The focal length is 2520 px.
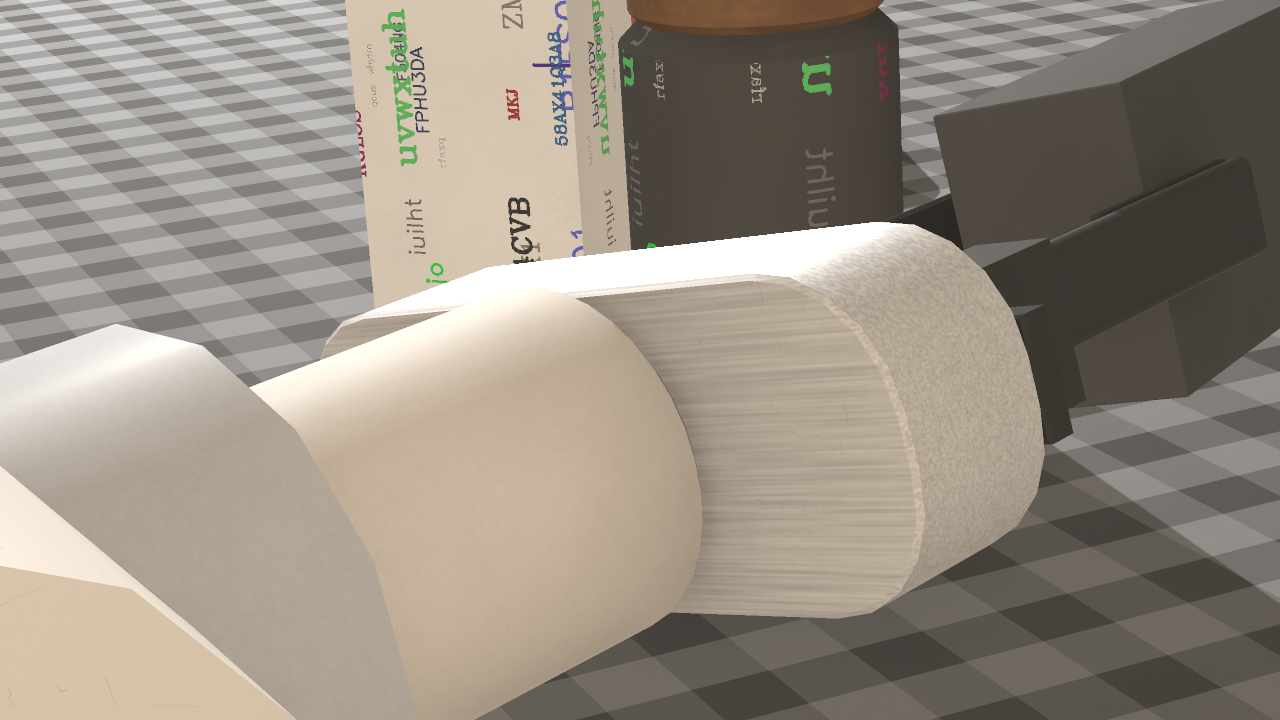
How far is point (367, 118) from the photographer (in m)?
0.62

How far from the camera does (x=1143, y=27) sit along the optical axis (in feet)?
1.73

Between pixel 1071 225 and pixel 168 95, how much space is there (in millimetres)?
733

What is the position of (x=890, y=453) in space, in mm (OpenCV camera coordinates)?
(34, 13, 340)

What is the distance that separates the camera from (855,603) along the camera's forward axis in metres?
0.35

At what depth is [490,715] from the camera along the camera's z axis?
1.681 ft

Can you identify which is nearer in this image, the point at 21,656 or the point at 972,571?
the point at 21,656

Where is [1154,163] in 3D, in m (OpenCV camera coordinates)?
(0.091, -0.035, 0.445)

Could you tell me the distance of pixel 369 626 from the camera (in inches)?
12.01

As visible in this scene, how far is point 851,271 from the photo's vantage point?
1.140 feet

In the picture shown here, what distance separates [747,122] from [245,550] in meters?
0.24

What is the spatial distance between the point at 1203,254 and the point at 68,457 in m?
0.22

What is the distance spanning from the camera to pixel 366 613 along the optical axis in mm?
305

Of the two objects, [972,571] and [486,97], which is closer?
[972,571]

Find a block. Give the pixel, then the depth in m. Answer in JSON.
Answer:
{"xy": [1123, 150], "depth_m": 0.440}

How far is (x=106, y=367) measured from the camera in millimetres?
313

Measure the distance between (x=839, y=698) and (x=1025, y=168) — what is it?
0.399ft

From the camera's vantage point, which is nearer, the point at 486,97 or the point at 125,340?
the point at 125,340
